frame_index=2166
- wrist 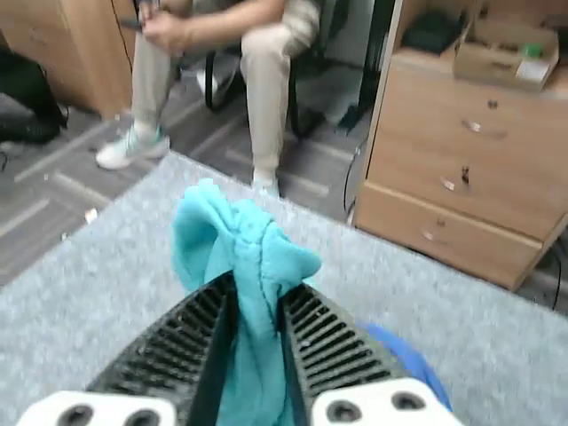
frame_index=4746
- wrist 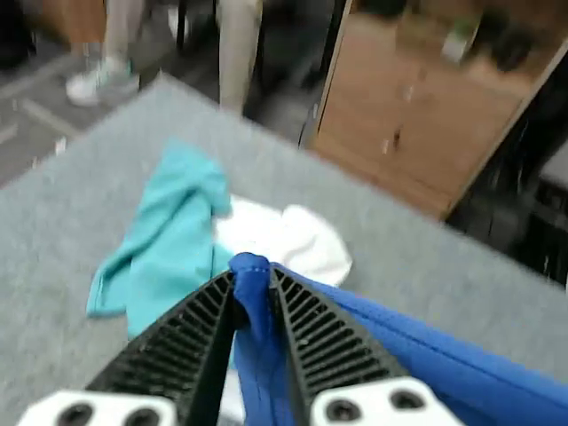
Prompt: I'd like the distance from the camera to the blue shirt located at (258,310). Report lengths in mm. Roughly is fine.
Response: The blue shirt located at (258,310) sits about 119 millimeters away.

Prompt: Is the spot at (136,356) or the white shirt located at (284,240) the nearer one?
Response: The spot at (136,356) is closer to the camera.

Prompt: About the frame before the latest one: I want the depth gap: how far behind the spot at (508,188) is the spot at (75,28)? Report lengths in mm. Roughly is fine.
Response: It's 465 millimeters farther away.

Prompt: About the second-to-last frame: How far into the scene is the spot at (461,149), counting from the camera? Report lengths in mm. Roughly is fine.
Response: Looks like 832 millimeters.

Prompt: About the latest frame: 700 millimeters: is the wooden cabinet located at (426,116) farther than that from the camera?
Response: yes

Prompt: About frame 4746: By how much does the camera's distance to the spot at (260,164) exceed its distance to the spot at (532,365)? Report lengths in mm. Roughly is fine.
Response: My estimate is 179 millimeters.

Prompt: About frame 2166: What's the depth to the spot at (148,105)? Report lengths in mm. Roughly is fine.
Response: It's 1286 millimeters away.

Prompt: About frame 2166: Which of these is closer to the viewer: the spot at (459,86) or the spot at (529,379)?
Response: The spot at (529,379), it seems.

